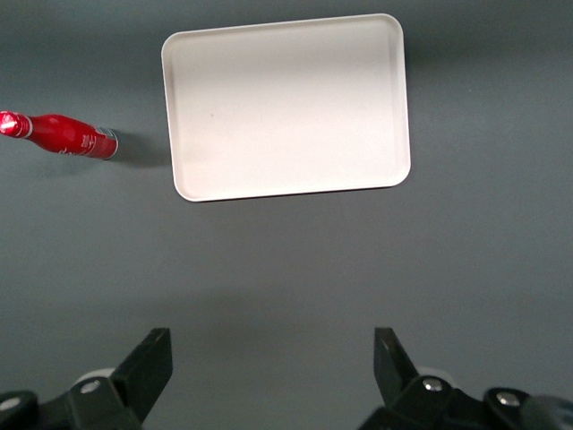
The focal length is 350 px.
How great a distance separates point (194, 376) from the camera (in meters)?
0.583

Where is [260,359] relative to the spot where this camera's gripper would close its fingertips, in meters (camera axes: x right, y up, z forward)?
(-0.042, -0.189, 0.423)

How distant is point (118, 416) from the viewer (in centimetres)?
8.5

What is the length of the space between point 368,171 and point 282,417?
1.435ft

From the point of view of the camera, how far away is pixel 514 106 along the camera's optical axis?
53.9cm

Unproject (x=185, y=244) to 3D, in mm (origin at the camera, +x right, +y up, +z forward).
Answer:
(-173, -47, 569)

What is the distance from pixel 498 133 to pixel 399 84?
0.175 meters

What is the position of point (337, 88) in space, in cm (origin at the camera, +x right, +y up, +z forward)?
(7.5, 20.1, 54.4)

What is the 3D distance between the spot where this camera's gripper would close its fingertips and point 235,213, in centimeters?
42.0

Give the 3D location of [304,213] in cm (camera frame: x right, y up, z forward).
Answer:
(2.3, 0.3, 55.9)

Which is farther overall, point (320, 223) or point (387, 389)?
point (320, 223)

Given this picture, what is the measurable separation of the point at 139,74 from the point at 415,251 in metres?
0.530

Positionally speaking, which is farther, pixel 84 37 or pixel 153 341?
pixel 84 37

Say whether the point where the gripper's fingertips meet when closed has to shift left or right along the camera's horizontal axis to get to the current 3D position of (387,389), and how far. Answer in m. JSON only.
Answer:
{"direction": "right", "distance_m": 0.042}

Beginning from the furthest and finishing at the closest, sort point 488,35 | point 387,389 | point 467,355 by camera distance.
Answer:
point 467,355 → point 488,35 → point 387,389

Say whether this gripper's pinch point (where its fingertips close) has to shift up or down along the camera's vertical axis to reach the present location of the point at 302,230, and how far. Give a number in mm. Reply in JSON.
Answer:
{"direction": "up", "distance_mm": 29}

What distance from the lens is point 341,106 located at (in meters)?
0.546

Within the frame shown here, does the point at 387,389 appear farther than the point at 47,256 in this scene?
No

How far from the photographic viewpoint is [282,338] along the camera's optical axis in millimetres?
574

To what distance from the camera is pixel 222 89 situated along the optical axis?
1.804 feet

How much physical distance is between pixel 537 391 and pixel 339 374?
33.0 cm

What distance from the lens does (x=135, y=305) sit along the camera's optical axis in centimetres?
57.8

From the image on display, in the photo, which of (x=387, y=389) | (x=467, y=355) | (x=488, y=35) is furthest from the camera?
(x=467, y=355)

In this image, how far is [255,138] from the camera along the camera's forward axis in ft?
1.817

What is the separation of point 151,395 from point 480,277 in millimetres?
565

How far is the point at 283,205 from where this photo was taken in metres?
0.560

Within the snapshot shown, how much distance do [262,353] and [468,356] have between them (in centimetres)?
34.3
